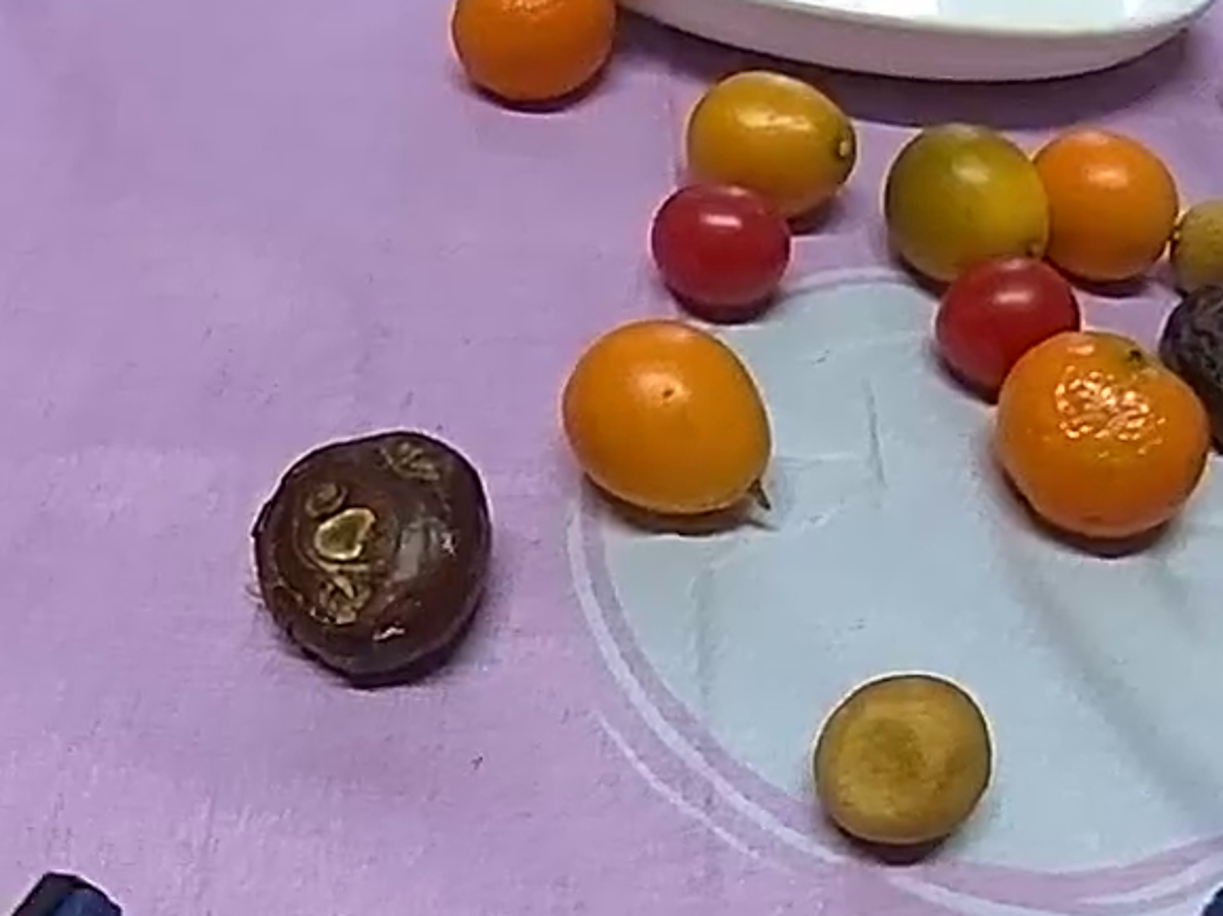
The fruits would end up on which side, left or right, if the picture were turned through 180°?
left
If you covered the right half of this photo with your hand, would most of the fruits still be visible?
no
